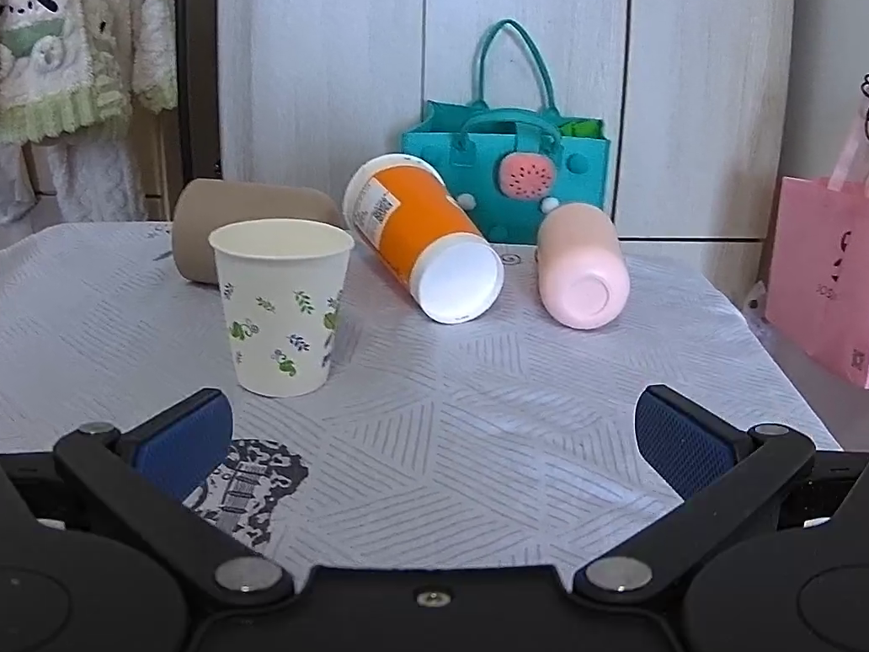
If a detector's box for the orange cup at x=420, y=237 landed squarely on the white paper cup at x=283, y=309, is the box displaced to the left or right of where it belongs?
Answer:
Left
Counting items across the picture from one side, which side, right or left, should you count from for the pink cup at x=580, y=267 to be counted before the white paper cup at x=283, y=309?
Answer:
Right
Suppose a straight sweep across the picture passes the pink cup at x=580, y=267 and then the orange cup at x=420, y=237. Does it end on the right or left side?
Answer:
Left
